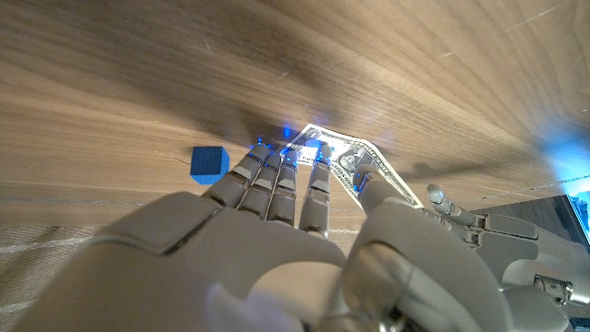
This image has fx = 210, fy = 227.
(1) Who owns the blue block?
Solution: The photo cannot tell.
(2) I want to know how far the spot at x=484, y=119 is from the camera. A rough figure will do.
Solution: 6 in
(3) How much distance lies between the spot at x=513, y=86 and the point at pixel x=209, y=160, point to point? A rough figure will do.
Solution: 9 in
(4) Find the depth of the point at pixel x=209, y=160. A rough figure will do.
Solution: 7 in
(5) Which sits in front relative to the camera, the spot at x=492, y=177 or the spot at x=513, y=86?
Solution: the spot at x=513, y=86
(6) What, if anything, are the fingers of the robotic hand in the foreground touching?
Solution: Apparently a banknote.
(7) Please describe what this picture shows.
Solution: A robotic hand reaches over a wooden surface on which a banknote and a small blue block are lying, with part of another robotic hand visible at the right.
